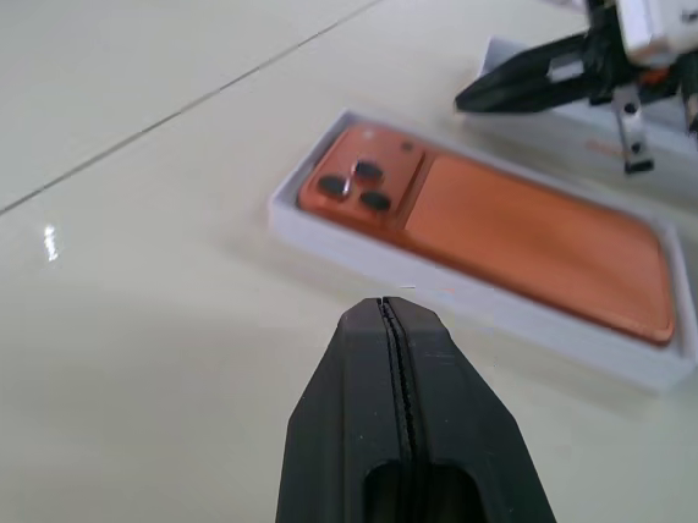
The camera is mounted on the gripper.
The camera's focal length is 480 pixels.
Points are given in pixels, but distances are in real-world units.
### Can you measure the point at (445, 245) to the point at (384, 252)?
0.025 m.

### So how far away from us is the point at (307, 434) in this picture?
0.065 m.

### How far apart, point to point, are the point at (500, 436) and the point at (600, 50)?
0.232 m.

### what is distance between the point at (307, 434) and the point at (194, 132)
0.224 m.

### What's the depth to the point at (384, 252)?
0.197 m.

### Is the point at (600, 50) nearer the camera than the point at (445, 245), or is it the reverse?
The point at (445, 245).

### Would you say the point at (194, 132) sits under 0.53 m away from the camera? (yes/no)
Yes.

### Compute the depth of the point at (412, 516) in camera coordinates.
0.060 m.

